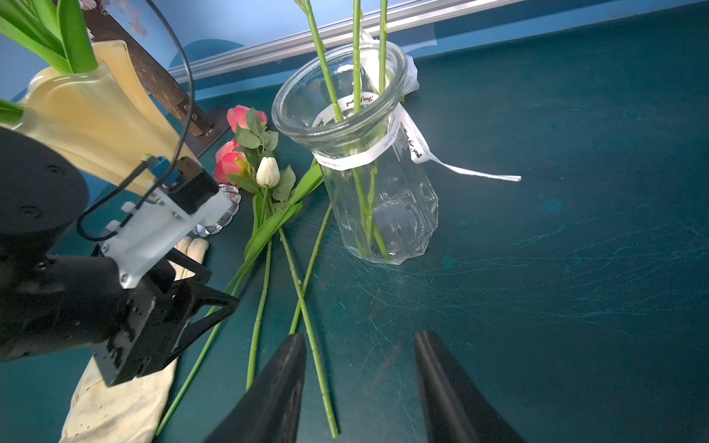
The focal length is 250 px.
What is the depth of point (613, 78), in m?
0.320
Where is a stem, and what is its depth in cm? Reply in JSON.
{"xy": [296, 316], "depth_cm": 28.0}
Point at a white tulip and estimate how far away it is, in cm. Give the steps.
Position in the image: (267, 174)
Edge pixels: (266, 187), (270, 157)
Size in the image = √((270 - 266)² + (187 - 157)²) = 30 px
True size ≈ 4.4 cm
Depth = focal length · true size / size in the image = 250 · 4.4 / 30 = 36.7 cm
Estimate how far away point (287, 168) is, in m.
0.409
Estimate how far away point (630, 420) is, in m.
0.169
